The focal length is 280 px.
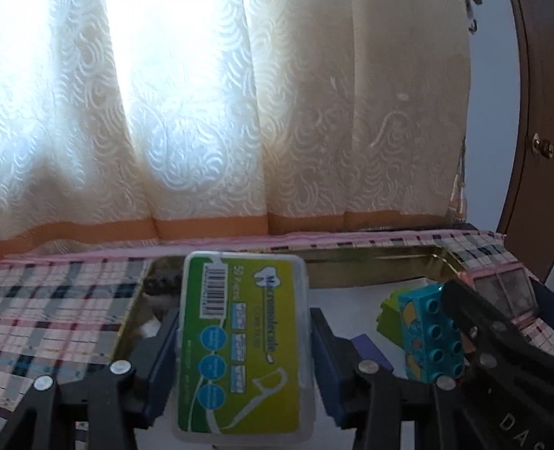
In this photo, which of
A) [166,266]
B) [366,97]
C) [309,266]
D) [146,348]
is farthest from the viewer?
[366,97]

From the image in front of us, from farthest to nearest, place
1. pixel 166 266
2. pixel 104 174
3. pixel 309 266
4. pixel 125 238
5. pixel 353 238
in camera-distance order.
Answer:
pixel 353 238 > pixel 125 238 > pixel 104 174 > pixel 309 266 > pixel 166 266

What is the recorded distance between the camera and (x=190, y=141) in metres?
0.28

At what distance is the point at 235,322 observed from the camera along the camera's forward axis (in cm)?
9.6

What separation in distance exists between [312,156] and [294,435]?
29.2 cm

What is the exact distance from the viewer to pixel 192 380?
80 millimetres

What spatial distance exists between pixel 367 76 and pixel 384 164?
119 mm

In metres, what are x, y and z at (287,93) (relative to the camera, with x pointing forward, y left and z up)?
(0.286, -0.015, 0.149)

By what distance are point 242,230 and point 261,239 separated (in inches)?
1.04

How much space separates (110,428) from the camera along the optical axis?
0.04m

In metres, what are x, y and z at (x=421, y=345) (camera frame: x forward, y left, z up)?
(0.141, -0.092, -0.072)

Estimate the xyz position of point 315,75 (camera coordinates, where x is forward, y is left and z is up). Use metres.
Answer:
(0.272, -0.047, 0.166)

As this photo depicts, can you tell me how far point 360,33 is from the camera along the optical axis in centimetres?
25.0

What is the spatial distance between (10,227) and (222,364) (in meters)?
0.41

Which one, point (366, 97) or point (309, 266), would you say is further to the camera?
point (366, 97)

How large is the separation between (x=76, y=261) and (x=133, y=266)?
9.0 centimetres

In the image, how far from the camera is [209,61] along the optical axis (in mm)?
234

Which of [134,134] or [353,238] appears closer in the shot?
[134,134]

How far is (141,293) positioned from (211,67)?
0.725 feet

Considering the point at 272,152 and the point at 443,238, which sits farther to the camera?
the point at 443,238

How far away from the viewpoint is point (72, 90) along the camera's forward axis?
0.21 meters

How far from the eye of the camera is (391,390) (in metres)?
0.06

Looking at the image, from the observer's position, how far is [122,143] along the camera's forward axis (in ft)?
0.85
